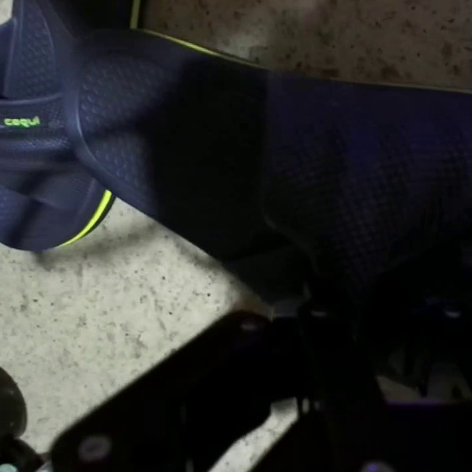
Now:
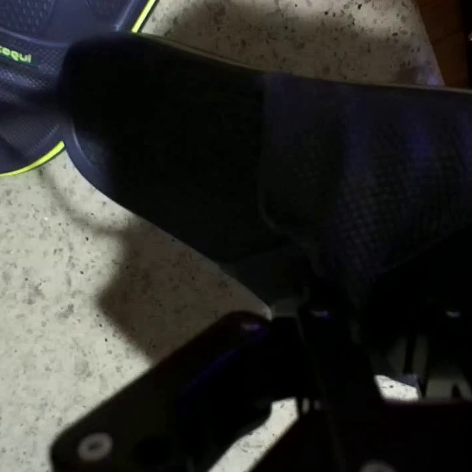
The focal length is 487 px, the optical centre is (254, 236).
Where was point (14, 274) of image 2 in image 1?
[115, 332]
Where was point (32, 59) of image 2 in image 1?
[40, 120]
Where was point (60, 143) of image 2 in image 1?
[106, 192]
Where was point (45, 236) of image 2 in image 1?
[128, 287]
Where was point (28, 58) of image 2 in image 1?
[37, 120]
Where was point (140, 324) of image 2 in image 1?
hidden
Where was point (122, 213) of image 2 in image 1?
[186, 241]
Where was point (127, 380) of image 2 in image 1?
hidden
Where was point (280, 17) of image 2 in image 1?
out of view
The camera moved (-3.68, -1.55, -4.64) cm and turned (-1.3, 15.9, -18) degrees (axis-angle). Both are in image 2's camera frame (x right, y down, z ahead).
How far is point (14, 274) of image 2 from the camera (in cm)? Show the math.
Same point in image 1: (115, 332)
Lens distortion: small
With the camera's turn undone = (115, 332) rotated by (1.3, -15.9, 18) degrees = (-71, 256)
Parallax in x = -71 - 14 = -85 px
Pixels from centre = -71 - 254 = -325 px
Depth = (focal length * move right - pixels from centre * move ahead) / parallax = (487 * (-3.68) - (-325) * (-4.64)) / (-85) = (-1792.16 - 1508) / (-85) = -3300.16 / (-85) = 38.8 cm
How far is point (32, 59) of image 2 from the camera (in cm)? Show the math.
Same point in image 1: (40, 120)
Lens distortion: small
With the camera's turn undone = (40, 120) rotated by (1.3, -15.9, 18) degrees = (-88, -8)
Parallax in x = -88 - 32 = -120 px
Pixels from centre = -88 - 254 = -342 px
Depth = (focal length * move right - pixels from centre * move ahead) / parallax = (487 * (-3.68) - (-342) * (-4.64)) / (-120) = (-1792.16 - 1586.88) / (-120) = -3379.04 / (-120) = 28.2 cm
